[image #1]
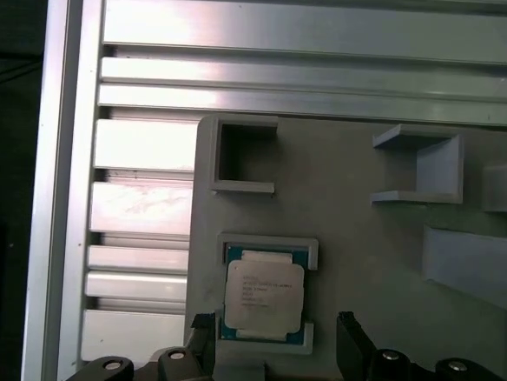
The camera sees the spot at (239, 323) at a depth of 19.3 cm.
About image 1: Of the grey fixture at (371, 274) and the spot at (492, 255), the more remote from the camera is the grey fixture at (371, 274).
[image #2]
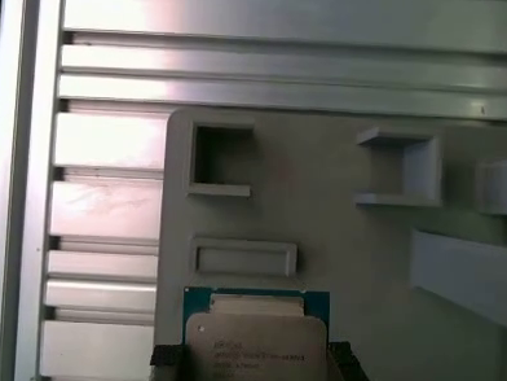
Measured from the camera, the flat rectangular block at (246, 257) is 28.0 cm away.
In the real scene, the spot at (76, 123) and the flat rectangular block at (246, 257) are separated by 12.4 cm, point to point.
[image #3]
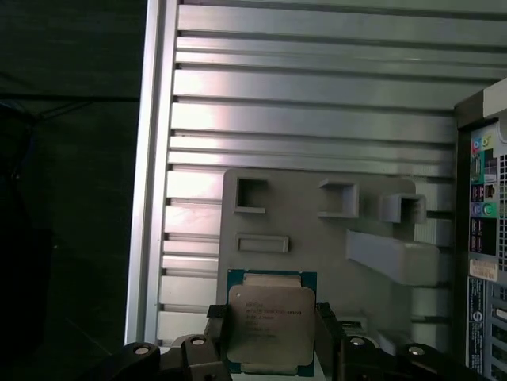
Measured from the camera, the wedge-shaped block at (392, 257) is 22.3 cm away.
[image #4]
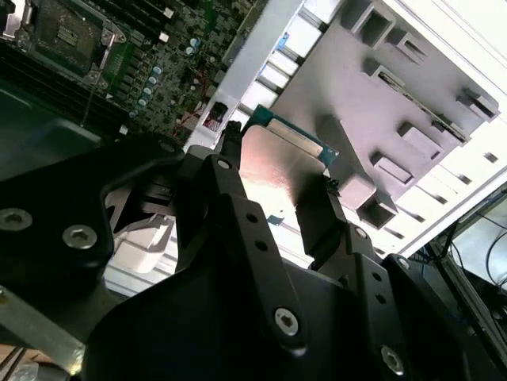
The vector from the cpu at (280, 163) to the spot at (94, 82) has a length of 28.5 cm.
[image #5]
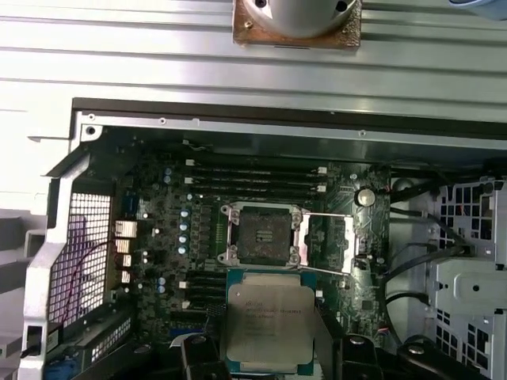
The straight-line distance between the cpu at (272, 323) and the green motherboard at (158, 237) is 23.7 cm.
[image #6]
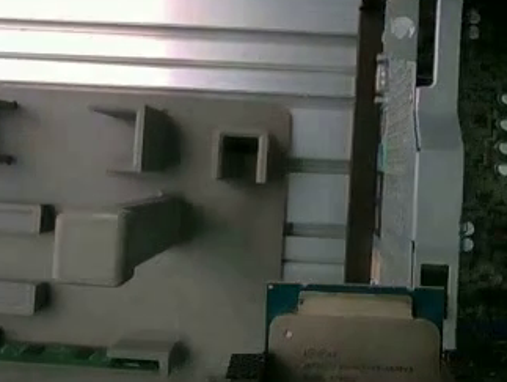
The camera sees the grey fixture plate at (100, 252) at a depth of 25.2 cm.
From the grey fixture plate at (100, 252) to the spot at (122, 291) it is 15.1 cm.
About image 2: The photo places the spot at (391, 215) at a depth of 29.5 cm.
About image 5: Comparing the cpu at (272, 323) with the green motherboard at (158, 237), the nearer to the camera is the cpu.
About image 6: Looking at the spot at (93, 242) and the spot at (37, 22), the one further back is the spot at (37, 22).
